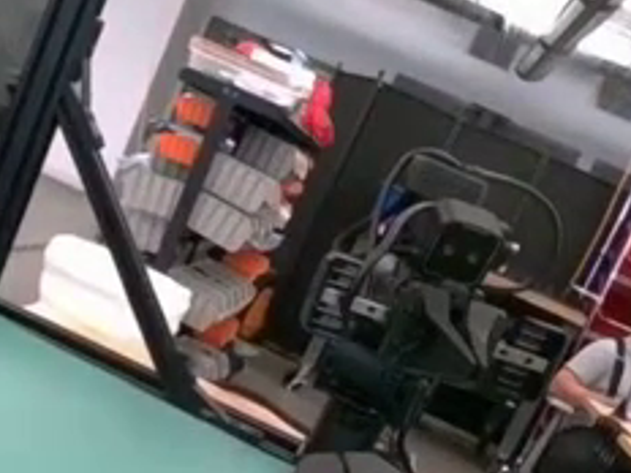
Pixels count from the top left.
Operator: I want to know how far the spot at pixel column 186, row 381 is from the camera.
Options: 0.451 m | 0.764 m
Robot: 0.764 m
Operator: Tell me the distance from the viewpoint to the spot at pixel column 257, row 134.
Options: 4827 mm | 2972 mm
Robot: 2972 mm
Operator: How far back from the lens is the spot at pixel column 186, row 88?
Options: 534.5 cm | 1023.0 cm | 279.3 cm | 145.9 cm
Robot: 279.3 cm
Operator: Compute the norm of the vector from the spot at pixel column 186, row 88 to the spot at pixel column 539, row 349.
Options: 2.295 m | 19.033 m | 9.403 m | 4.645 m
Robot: 2.295 m
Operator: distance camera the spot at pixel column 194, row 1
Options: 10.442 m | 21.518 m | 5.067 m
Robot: 5.067 m
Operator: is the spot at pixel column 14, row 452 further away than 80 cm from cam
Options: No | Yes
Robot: No
